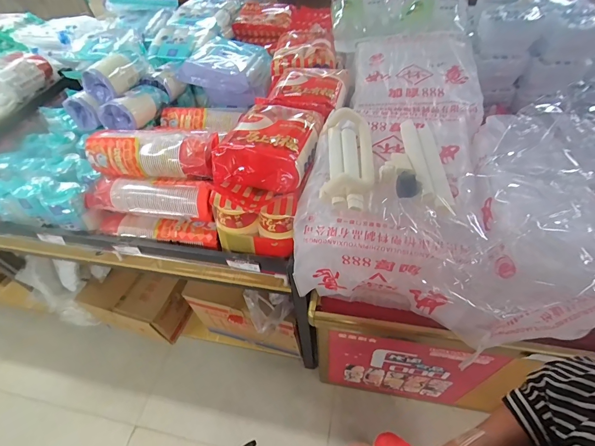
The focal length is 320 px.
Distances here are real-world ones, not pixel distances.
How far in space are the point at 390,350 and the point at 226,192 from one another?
707mm

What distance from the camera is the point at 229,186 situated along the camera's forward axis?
0.839 metres

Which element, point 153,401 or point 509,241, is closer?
point 509,241

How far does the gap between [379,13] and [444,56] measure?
388mm

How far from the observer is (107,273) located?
1.402m

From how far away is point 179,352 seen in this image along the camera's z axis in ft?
4.816

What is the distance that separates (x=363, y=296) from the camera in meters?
0.873

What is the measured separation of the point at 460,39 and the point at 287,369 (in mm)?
1406

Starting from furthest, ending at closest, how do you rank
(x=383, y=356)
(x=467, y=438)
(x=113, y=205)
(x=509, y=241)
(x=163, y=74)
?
1. (x=163, y=74)
2. (x=383, y=356)
3. (x=113, y=205)
4. (x=509, y=241)
5. (x=467, y=438)

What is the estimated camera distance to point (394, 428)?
1347 mm

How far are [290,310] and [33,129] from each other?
53.11 inches

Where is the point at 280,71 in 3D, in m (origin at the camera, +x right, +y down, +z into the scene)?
(-0.061, -0.554, 1.170)

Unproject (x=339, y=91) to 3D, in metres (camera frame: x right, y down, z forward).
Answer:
(0.133, -0.422, 1.024)

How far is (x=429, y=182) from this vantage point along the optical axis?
676 millimetres

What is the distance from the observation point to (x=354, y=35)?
4.038 ft

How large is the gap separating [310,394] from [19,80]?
1.751 m

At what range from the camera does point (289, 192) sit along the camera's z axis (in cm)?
82.5

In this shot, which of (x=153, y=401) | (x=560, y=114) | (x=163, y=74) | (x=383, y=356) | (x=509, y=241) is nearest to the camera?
(x=509, y=241)

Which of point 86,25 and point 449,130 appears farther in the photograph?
point 86,25

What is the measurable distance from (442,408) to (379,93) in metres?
1.262

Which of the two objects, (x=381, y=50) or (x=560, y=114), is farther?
(x=381, y=50)

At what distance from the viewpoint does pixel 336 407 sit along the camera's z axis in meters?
1.363

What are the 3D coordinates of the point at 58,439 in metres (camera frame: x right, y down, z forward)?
(-1.020, 0.926, 1.371)
